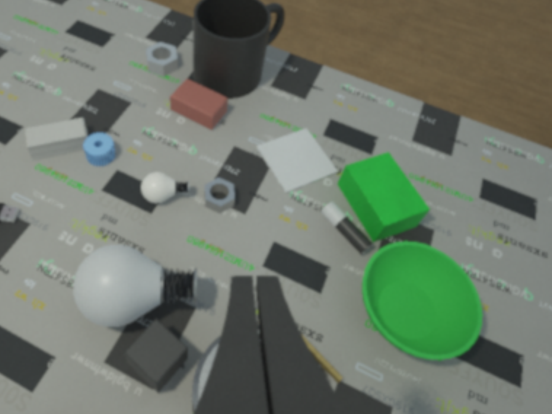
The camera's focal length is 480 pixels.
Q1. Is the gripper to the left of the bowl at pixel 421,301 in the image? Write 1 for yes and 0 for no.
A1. 1

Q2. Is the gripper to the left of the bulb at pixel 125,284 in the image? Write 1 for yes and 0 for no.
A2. 0

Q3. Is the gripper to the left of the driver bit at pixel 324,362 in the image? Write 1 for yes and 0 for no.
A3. 1

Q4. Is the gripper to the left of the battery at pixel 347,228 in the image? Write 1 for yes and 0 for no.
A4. 1

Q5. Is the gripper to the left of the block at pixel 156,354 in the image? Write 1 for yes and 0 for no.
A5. 0

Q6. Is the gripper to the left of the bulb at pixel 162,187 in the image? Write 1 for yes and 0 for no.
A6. 0

